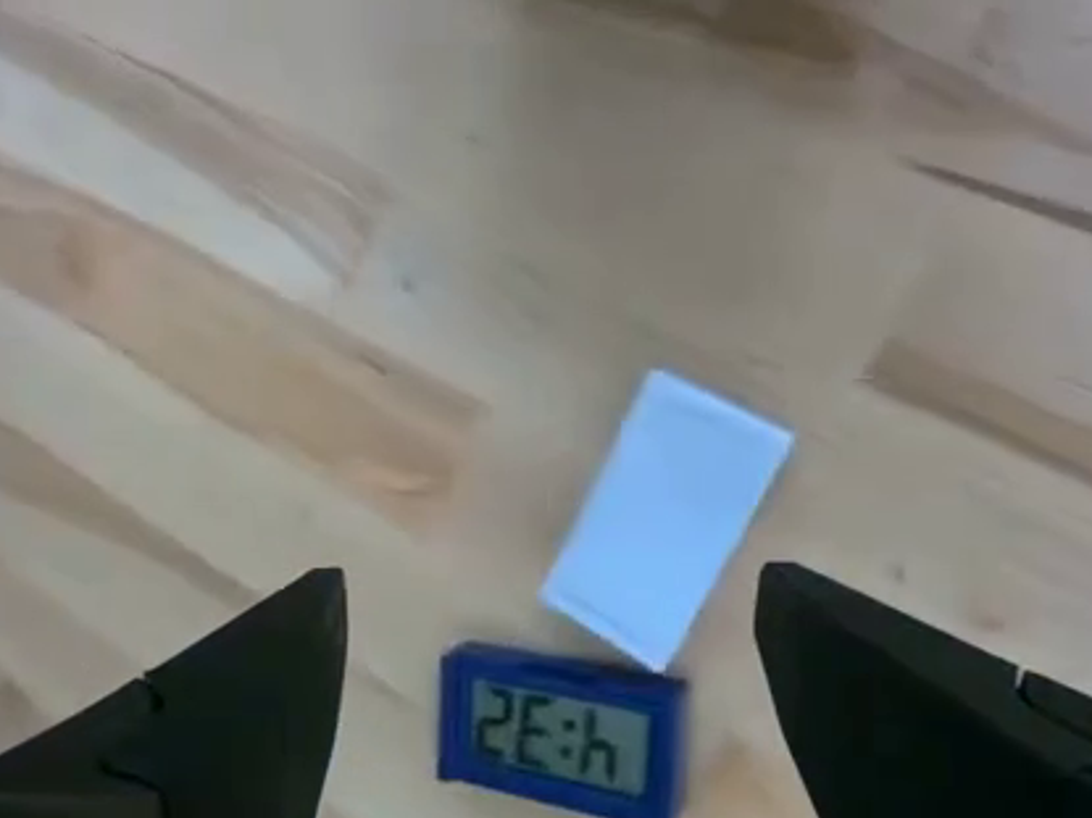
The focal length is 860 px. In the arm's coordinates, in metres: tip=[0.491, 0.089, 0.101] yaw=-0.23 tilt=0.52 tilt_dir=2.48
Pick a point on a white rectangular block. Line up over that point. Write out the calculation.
White rectangular block: pixel (695, 458)
Where the gripper would land: (730, 505)
Error right in the image ≈ -0.008 m
Error up in the image ≈ 0.009 m
Image right, in the arm's axes = (cos(yaw), sin(yaw)) = (cos(-0.23), sin(-0.23)) = (0.974, -0.228)
Image up, in the arm's axes = (-sin(yaw), cos(yaw)) = (0.228, 0.974)
Move = error right × image right + error up × image up = -0.008 × (0.974, -0.228) + 0.009 × (0.228, 0.974) = (-0.006, 0.011) m
New position = tip + move = (0.491, 0.089) + (-0.006, 0.011) = (0.485, 0.100) m
Length of the move = √((-0.006)² + 0.011²) = 0.013 m
Lined up before moving (within 0.02 m)? 0.013 < 0.02, so yes
